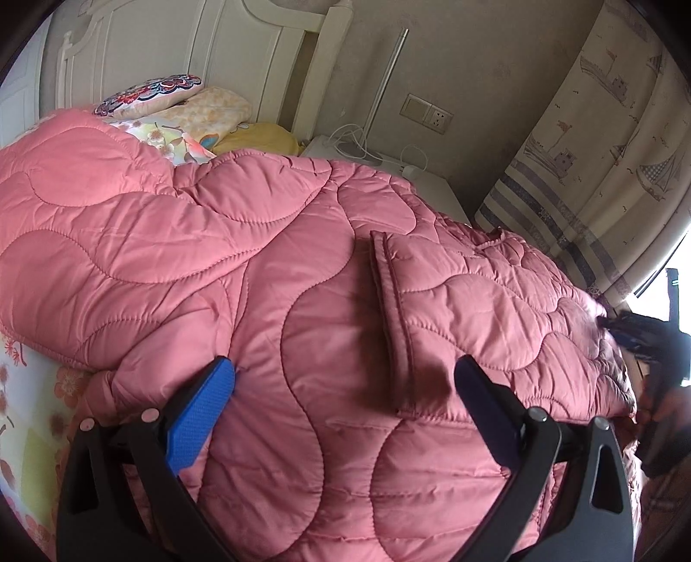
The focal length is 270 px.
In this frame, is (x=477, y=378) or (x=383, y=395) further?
(x=383, y=395)

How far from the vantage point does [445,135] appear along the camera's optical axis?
80.0 centimetres

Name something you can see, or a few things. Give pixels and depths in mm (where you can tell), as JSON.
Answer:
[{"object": "large pink quilted coat", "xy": [216, 260], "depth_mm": 127}, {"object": "white headboard", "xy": [173, 43]}, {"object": "folded-over panel", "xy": [475, 303], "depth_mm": 148}]

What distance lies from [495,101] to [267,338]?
104.4cm

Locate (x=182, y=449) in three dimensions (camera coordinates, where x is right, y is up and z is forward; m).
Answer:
(-0.049, -0.050, 0.058)

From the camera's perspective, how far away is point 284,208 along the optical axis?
177 millimetres

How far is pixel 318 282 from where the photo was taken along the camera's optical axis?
149 mm

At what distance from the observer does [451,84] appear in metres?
0.661

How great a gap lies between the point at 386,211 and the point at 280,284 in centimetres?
13.2

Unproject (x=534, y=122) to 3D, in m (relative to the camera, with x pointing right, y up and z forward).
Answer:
(0.722, 0.609, 0.671)

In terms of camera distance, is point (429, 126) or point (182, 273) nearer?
point (182, 273)

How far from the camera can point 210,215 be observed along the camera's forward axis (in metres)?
0.143

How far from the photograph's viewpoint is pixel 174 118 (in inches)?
18.61

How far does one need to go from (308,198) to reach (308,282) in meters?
0.084

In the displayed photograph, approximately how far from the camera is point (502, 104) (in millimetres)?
667

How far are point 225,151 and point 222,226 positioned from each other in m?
0.605

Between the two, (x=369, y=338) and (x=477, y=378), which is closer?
(x=477, y=378)

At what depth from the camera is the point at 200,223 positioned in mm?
134
